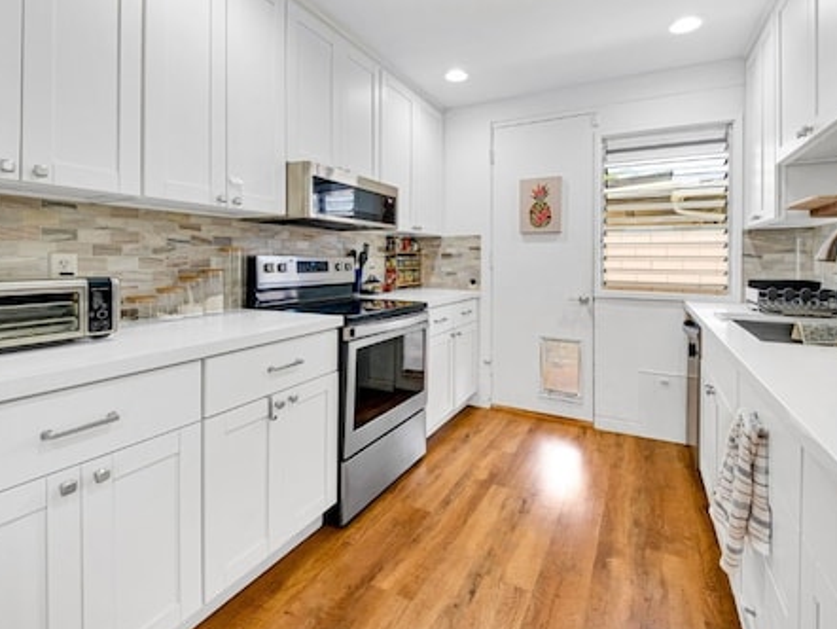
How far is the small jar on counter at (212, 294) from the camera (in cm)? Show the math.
Endpoints: (216, 270), (213, 313)
True size ~ 20.1 cm
Size in pixels = sqrt((216 - 213)**2 + (313 - 270)**2) = 43 px
Focal length ~ 440 px
Distance from the camera = focal length * true size / size in pixels = 440 * 20.1 / 43 = 205.7 cm
